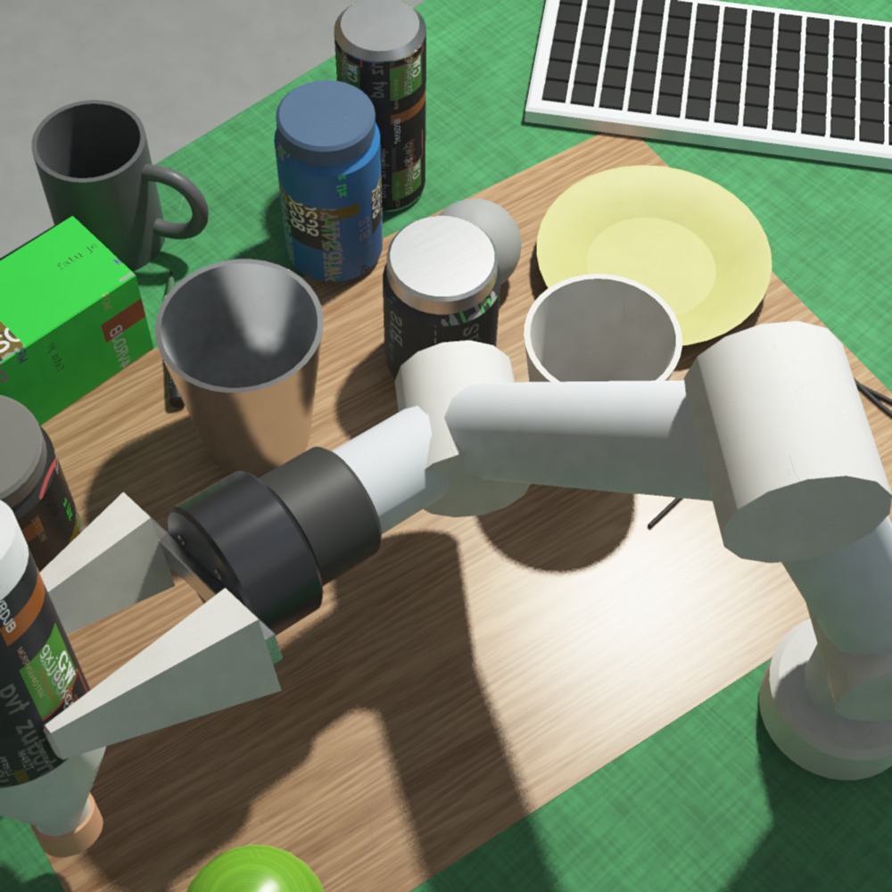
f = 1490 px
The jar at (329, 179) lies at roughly 84 cm from the camera.
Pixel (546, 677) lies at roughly 78 cm from the camera.
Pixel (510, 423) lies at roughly 66 cm from the camera.
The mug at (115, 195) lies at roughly 87 cm from the camera.
